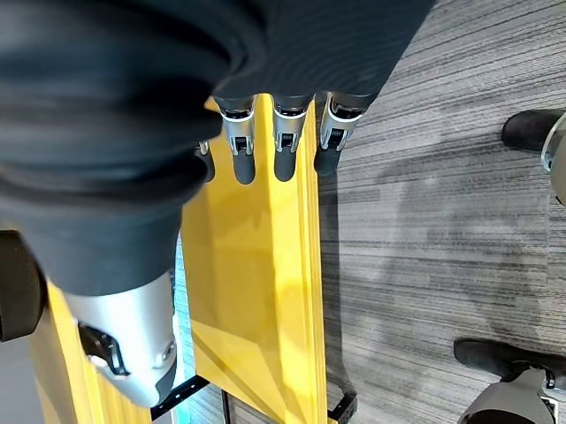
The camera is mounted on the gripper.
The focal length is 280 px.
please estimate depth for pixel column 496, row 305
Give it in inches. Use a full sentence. Pixel column 496, row 305 is at a depth of 20.9 inches.
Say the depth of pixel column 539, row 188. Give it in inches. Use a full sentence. Seen from the camera, pixel column 539, row 188 lies at a depth of 18.8 inches.
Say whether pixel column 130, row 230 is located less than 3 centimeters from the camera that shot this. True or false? false
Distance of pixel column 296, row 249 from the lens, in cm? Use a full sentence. From the viewpoint of this photo, pixel column 296, row 249 is 49.1 centimeters away.
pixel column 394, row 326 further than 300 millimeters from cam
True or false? true
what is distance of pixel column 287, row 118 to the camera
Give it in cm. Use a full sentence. The z-distance from the camera to pixel column 287, row 118 is 14.3 centimeters.
